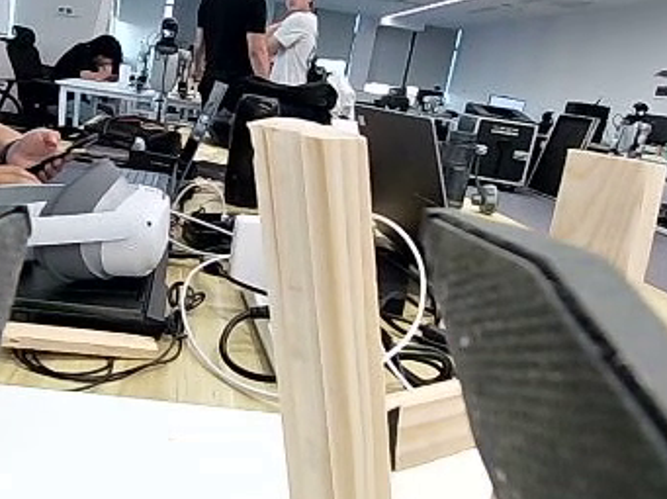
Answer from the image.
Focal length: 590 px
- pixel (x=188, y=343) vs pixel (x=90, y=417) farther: pixel (x=188, y=343)
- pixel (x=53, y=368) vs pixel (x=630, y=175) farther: pixel (x=53, y=368)
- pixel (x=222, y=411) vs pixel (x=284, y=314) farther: pixel (x=222, y=411)
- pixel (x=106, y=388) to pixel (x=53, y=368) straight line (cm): 4.8
